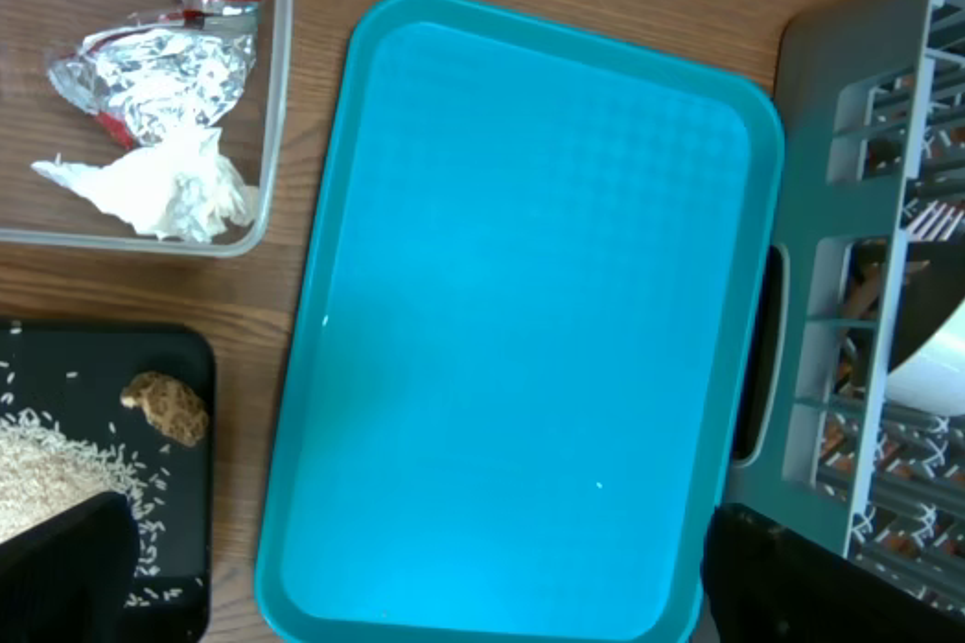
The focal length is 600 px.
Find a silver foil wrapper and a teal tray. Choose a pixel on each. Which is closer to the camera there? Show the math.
Silver foil wrapper: pixel (155, 74), depth ≈ 29.4 cm
Teal tray: pixel (549, 199), depth ≈ 39.3 cm
Depths: 29.4 < 39.3
Answer: silver foil wrapper
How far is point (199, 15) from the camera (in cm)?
29.6
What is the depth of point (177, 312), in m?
0.357
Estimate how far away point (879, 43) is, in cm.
35.2
